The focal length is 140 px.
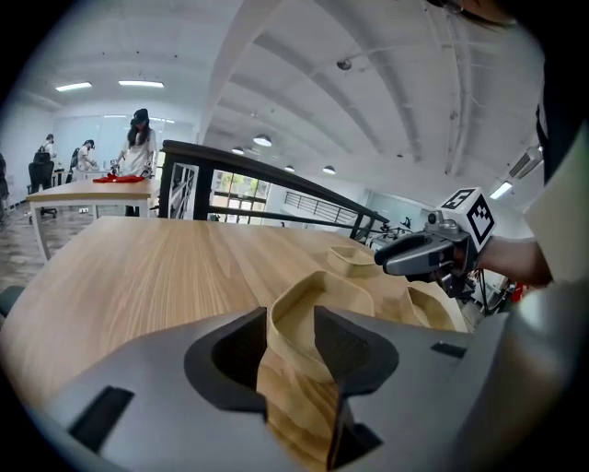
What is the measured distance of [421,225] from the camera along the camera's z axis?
4.237 meters

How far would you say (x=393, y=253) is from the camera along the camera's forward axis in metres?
0.209

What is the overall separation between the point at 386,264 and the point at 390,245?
0.194 ft

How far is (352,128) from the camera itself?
3.678 metres

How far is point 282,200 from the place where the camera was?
767.1 cm

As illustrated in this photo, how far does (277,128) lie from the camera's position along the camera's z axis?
4408 mm

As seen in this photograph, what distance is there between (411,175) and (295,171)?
5.647 meters

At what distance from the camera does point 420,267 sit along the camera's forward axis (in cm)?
14.8

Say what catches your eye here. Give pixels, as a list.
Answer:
- distant table [98, 189]

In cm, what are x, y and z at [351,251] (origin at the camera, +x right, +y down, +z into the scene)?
(21.5, 4.8, 49.3)

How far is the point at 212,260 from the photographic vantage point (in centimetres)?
26.5

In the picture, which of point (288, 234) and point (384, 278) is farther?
point (288, 234)

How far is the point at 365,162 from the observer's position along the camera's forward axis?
5071mm

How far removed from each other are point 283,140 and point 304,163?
6.645ft

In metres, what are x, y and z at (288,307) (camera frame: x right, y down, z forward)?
(-0.007, 0.103, 0.196)

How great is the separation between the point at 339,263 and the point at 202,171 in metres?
0.597

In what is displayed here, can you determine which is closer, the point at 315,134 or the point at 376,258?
the point at 376,258

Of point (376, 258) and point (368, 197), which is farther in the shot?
point (368, 197)
